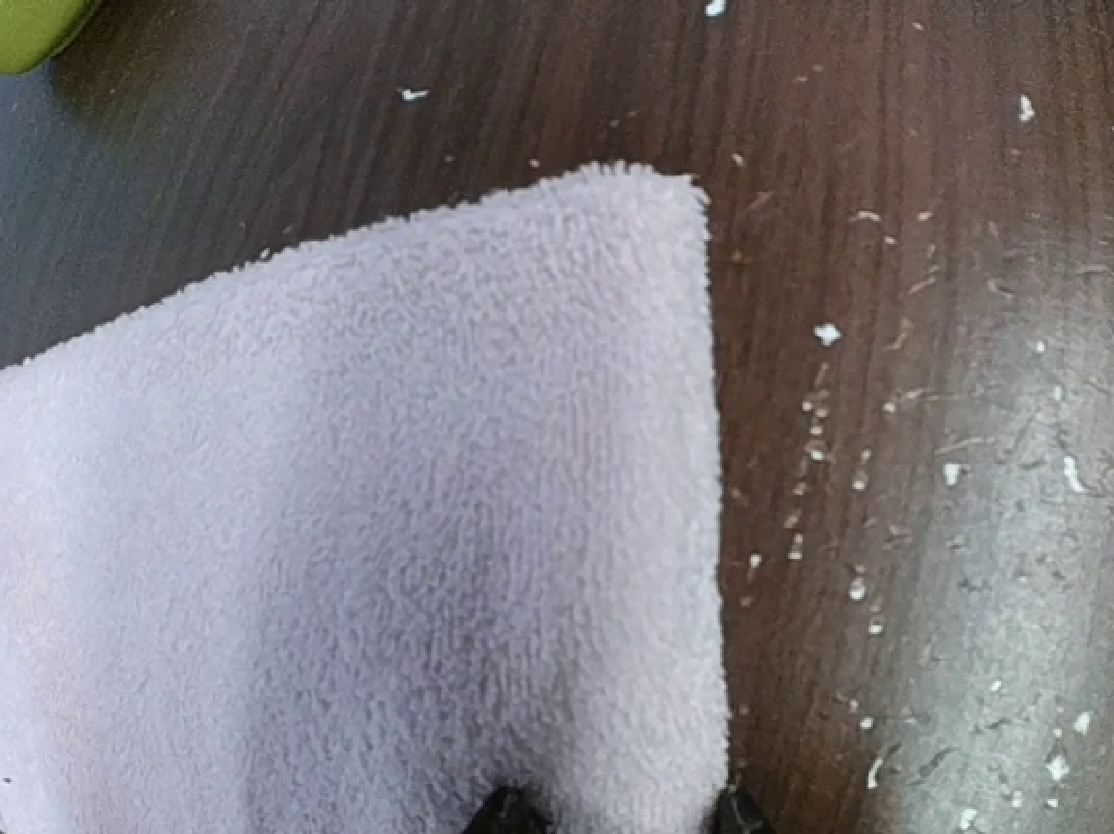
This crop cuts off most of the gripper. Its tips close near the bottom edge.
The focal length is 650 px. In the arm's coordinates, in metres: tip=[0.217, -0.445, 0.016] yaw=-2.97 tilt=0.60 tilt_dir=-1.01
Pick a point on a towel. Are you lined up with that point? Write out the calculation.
Towel: pixel (348, 528)
Where the gripper would land, going straight down: (619, 823)
Error right in the image ≈ -0.041 m
Error up in the image ≈ 0.047 m
Image right, in the arm's axes = (cos(yaw), sin(yaw)) = (cos(-2.97), sin(-2.97)) = (-0.985, -0.171)
Image up, in the arm's axes = (-sin(yaw), cos(yaw)) = (0.171, -0.985)
Move = error right · image right + error up · image up = -0.041 · (-0.985, -0.171) + 0.047 · (0.171, -0.985) = (0.048, -0.039) m
New position = tip + move = (0.217, -0.445) + (0.048, -0.039) = (0.265, -0.484) m
Distance to move = √(0.048² + (-0.039)²) = 0.062 m
Lined up (within 0.02 m)? 0.062 ≥ 0.02, so no
